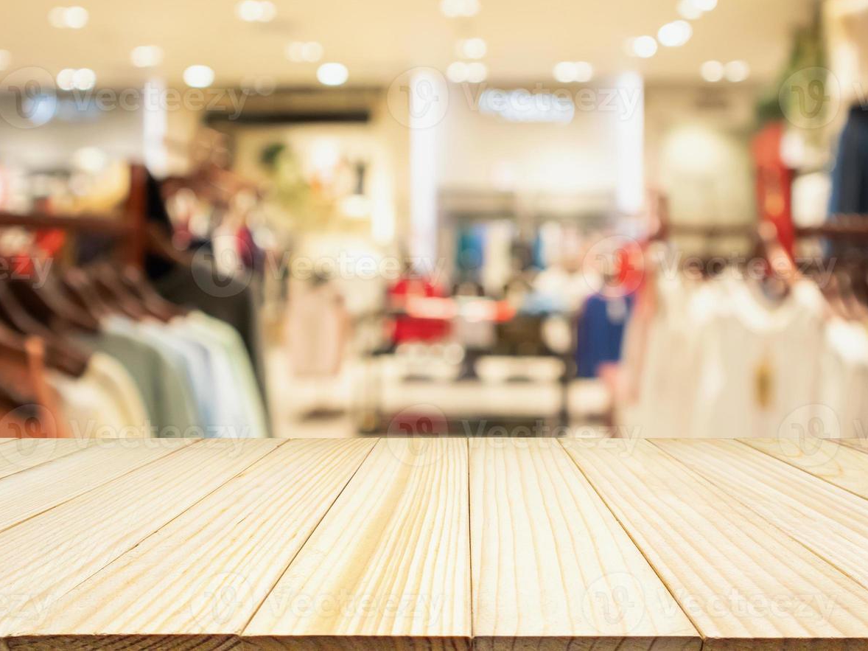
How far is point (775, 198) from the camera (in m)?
1.95
